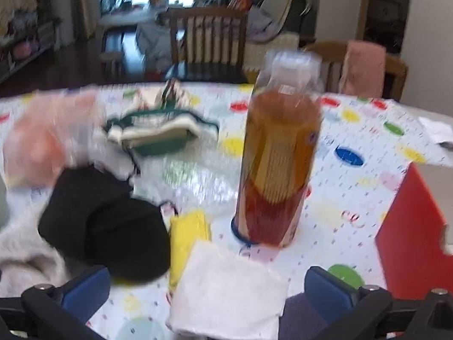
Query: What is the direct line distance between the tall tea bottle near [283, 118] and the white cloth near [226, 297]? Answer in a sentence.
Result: It's about 14.0 cm.
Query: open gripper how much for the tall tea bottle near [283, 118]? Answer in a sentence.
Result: My estimate is 5.9 cm.
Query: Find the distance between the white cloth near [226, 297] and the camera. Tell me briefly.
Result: Somewhere near 22.2 cm.
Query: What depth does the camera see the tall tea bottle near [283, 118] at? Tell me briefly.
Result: About 23.4 cm from the camera.
